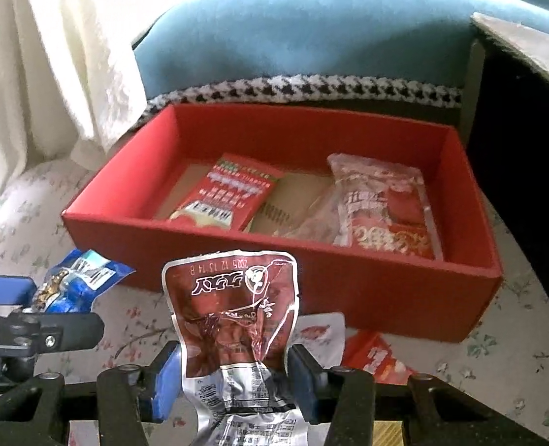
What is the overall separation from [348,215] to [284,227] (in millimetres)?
57

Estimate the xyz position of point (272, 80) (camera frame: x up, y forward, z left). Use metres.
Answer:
(0.132, 0.322, 0.000)

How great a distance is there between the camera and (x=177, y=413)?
19.0cm

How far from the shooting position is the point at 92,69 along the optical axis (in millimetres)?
308

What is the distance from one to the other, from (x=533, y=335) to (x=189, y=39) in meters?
0.38

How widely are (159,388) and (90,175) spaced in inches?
14.05

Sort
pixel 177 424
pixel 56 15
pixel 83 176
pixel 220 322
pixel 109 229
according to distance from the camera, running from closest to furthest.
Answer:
pixel 220 322 → pixel 177 424 → pixel 109 229 → pixel 56 15 → pixel 83 176

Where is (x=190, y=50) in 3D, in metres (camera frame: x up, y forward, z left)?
(0.167, 0.319, 0.076)

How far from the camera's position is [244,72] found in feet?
1.06

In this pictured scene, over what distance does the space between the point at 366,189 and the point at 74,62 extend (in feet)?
1.00

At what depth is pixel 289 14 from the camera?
30.7cm

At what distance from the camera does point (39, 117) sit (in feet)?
1.22

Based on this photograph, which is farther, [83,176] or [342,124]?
[83,176]

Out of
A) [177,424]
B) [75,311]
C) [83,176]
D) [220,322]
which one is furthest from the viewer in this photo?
[83,176]

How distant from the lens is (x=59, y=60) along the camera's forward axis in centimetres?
29.1

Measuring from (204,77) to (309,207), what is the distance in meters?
0.16

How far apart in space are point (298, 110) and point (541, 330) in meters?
0.28

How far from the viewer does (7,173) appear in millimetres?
416

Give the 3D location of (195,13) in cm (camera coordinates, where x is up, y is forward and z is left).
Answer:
(21.2, 31.8, 7.3)

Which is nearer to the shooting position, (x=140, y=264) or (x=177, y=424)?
(x=177, y=424)

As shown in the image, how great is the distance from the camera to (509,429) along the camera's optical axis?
56 mm

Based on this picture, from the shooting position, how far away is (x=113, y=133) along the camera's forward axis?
1.089 ft

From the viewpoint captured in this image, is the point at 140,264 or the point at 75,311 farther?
the point at 140,264
